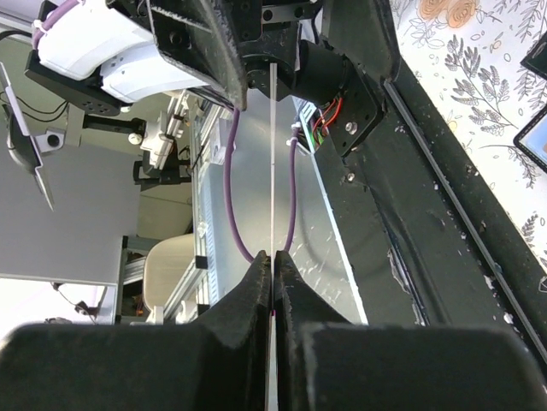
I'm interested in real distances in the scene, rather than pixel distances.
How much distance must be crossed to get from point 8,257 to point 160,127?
1.344 meters

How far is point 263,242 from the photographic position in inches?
22.18

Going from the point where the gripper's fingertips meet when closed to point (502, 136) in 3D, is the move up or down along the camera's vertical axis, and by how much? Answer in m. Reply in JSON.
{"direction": "up", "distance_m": 0.070}

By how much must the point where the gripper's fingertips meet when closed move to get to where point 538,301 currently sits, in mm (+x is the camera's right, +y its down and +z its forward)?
(166, 40, 78)

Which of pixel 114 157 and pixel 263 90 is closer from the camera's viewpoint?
pixel 263 90

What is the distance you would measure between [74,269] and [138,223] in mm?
452

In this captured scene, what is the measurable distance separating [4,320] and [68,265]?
82.5cm

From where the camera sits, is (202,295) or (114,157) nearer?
(202,295)

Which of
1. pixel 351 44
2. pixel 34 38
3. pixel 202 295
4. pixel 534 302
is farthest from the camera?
pixel 202 295

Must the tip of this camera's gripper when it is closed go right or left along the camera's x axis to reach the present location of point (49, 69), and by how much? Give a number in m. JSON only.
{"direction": "left", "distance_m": 0.267}

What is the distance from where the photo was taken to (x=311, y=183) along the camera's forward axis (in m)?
0.472

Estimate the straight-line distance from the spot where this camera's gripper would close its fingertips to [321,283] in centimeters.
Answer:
28.0

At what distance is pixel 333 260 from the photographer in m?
0.404

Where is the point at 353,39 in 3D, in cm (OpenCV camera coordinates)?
(4.0, -8.3, 18.6)

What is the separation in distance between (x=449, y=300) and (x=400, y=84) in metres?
0.214

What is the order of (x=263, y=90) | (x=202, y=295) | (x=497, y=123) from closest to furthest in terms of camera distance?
1. (x=497, y=123)
2. (x=263, y=90)
3. (x=202, y=295)

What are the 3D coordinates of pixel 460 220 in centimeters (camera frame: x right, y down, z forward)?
(14.4, 1.2, 28.3)

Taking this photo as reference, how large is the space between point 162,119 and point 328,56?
3.438 ft

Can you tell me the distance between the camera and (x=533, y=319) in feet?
0.746

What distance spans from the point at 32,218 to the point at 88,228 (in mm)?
302

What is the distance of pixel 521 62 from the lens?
224 millimetres

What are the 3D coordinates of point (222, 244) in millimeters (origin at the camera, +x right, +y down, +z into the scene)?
(-98, 75, 717)

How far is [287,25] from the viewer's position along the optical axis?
8.84 inches

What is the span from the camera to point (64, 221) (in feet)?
7.201

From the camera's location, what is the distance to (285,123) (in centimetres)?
56.7

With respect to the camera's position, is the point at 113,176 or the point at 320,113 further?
the point at 113,176

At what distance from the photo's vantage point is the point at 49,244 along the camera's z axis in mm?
2110
